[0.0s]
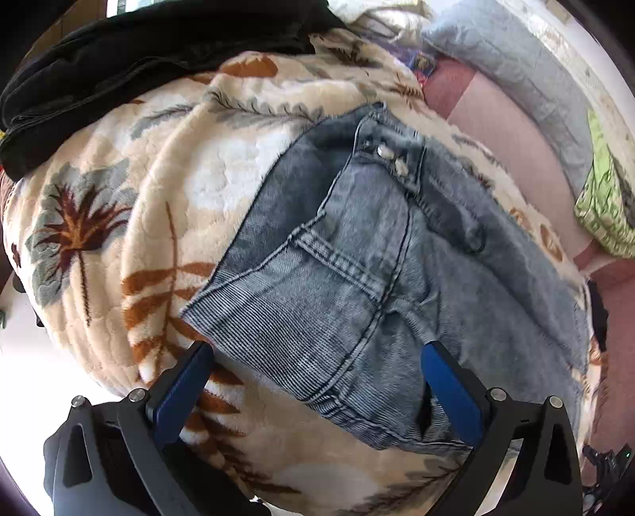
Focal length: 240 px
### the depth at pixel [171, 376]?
7 centimeters.

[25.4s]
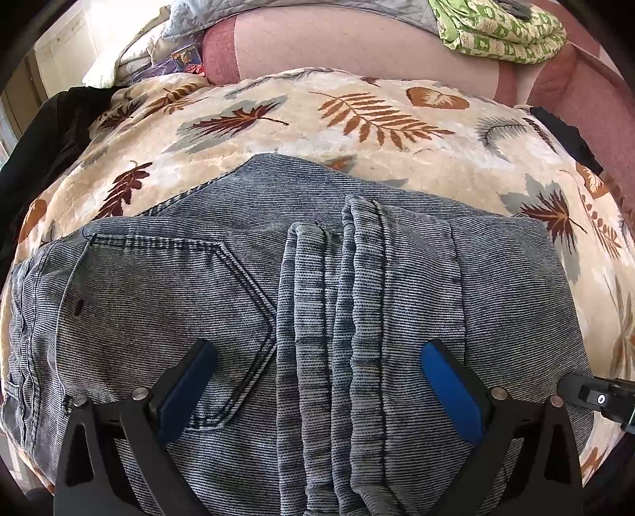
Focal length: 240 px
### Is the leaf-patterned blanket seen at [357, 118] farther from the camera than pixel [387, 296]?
Yes.

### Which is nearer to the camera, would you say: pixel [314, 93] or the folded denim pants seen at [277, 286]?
The folded denim pants seen at [277, 286].

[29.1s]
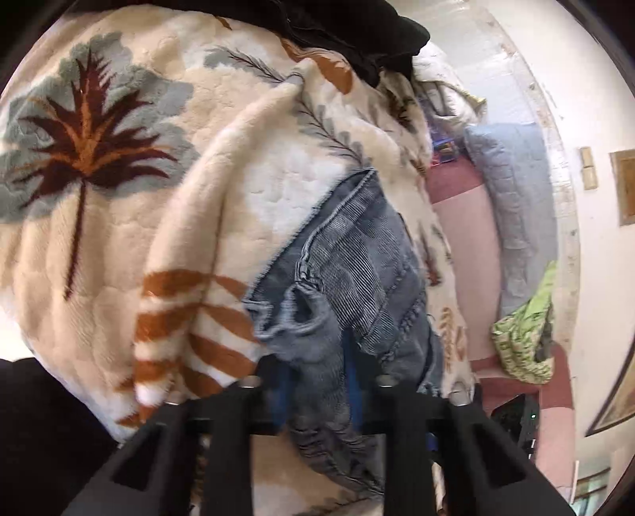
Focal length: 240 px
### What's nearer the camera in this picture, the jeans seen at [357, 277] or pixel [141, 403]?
Pixel [141, 403].

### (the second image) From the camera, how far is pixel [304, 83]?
30 centimeters.

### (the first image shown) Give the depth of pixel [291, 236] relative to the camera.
13 centimeters.

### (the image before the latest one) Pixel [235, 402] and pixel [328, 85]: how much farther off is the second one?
20 centimeters.

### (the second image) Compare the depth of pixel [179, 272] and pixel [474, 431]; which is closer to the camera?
Pixel [474, 431].

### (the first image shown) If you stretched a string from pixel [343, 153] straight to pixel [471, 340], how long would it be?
18 centimeters.

